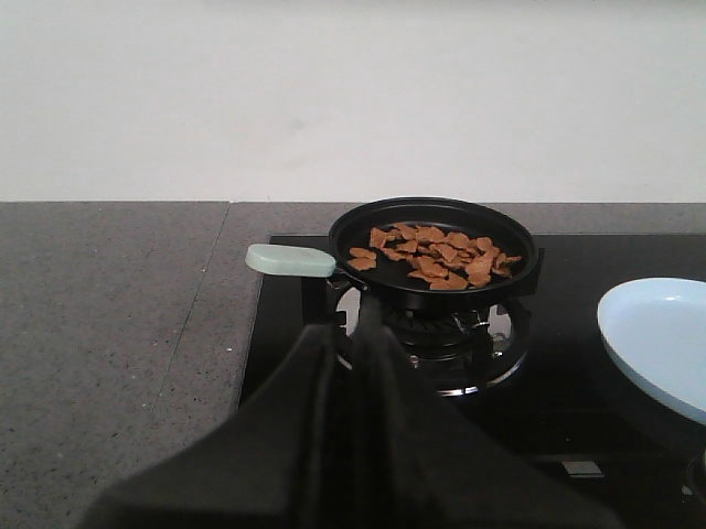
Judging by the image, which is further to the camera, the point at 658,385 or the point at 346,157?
the point at 346,157

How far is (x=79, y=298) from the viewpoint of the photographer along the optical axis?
50.9 centimetres

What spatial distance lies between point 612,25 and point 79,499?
2.221 feet

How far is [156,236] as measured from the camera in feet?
2.026

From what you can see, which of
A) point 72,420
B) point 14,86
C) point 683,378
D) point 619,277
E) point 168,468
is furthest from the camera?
point 14,86

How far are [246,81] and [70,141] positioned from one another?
0.228 m

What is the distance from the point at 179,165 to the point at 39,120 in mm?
164

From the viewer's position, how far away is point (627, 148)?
2.293 feet

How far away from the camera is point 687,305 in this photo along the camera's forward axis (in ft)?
1.621

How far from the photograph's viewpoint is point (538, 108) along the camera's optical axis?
2.184ft

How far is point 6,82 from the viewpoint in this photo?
0.622m

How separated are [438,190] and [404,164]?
6.0 cm

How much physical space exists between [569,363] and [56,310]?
0.446m

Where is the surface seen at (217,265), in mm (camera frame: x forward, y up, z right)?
(568, -26, -143)

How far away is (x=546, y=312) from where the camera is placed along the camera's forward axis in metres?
0.498

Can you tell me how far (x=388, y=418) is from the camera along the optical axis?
8.1cm

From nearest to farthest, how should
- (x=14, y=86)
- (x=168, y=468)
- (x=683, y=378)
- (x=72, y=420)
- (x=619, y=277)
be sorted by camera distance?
(x=168, y=468), (x=72, y=420), (x=683, y=378), (x=619, y=277), (x=14, y=86)

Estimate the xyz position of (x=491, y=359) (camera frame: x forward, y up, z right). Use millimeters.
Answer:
(415, -92, 105)

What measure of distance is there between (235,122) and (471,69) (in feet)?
0.946

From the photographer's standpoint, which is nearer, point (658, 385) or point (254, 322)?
point (658, 385)

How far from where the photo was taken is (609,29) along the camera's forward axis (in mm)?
623

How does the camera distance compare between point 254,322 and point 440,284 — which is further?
point 254,322

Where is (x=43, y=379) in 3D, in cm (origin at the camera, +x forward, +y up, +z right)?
(41.4, -10.6, -23.6)
